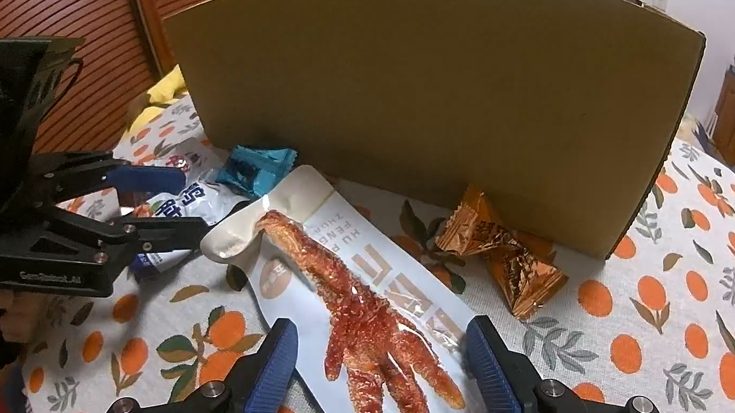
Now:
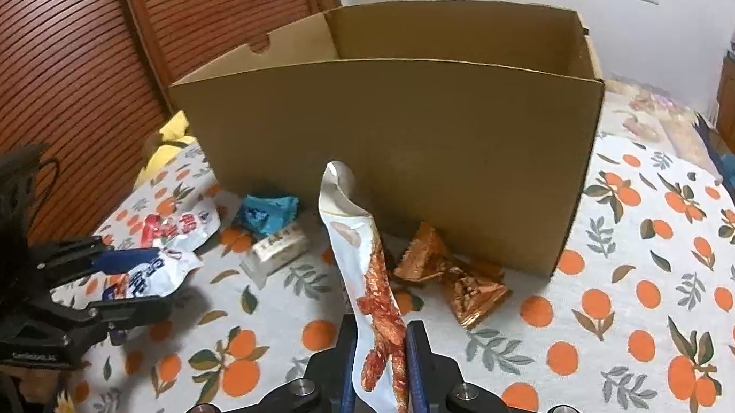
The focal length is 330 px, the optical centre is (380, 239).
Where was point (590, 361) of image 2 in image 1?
[653, 357]
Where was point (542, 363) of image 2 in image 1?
[606, 359]
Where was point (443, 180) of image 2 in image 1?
[505, 128]
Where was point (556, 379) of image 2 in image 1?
[621, 377]
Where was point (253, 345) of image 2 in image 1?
[241, 332]
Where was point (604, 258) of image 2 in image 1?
[653, 244]
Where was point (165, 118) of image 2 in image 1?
[154, 81]
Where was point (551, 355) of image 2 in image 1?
[615, 350]
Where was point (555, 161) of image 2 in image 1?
[645, 116]
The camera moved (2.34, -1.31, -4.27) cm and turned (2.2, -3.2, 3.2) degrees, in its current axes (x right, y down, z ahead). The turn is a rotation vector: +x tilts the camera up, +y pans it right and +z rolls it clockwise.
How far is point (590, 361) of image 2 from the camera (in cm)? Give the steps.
Same point in image 1: (653, 357)
Lens distortion: too large to triangulate
Depth ≈ 13.9 cm
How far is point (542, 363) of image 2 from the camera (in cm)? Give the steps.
Same point in image 1: (606, 359)
Lens distortion: too large to triangulate
Depth ≈ 14.5 cm
